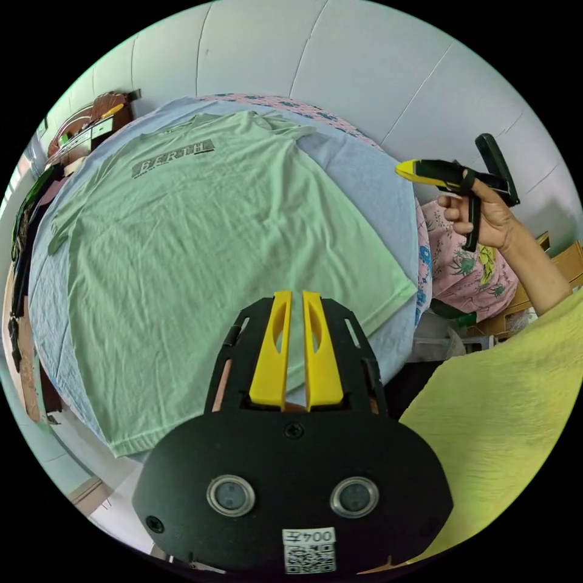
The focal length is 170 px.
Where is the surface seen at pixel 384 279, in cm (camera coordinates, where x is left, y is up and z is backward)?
(-19.3, 3.8, -33.9)

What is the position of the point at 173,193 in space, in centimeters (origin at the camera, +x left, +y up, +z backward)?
(27.5, 23.6, -28.9)

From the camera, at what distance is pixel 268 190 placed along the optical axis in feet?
1.107

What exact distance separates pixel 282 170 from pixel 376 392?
474 mm

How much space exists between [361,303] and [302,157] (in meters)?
0.431

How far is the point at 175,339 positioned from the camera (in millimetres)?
224

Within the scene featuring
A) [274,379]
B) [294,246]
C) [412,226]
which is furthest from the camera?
[412,226]

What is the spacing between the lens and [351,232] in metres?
0.353

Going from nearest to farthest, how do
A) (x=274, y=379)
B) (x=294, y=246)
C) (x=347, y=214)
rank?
(x=274, y=379) < (x=294, y=246) < (x=347, y=214)

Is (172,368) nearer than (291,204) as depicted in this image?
Yes

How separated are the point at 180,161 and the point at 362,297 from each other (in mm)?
582

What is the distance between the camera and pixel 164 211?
27.3 centimetres

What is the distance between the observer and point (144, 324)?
215 mm

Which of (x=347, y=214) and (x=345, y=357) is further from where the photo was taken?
(x=347, y=214)

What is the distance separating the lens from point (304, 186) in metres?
0.361

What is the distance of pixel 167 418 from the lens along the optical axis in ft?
0.604

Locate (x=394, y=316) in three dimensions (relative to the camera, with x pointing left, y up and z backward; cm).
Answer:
(-20.9, -3.9, -32.4)

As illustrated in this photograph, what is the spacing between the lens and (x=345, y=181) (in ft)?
1.381

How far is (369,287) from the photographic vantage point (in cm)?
32.5

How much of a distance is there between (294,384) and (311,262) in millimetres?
210

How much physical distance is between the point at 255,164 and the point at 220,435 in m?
0.507

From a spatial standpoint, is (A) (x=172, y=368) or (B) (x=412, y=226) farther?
(B) (x=412, y=226)

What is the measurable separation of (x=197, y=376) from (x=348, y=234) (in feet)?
1.280
